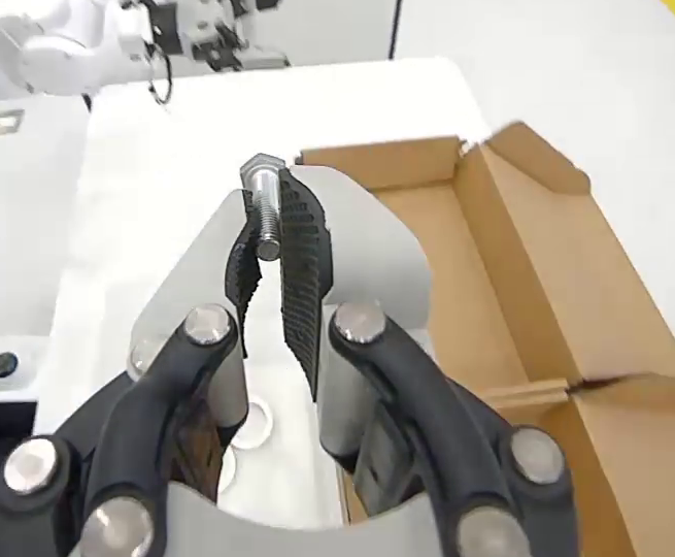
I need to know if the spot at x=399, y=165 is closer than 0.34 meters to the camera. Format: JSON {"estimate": false}
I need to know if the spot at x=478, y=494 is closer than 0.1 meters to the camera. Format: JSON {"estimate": true}
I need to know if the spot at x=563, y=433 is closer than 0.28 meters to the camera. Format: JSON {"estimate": false}
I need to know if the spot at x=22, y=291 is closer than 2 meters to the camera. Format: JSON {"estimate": true}
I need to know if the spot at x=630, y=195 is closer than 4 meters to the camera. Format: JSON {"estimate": true}
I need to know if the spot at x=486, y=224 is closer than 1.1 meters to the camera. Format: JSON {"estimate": true}
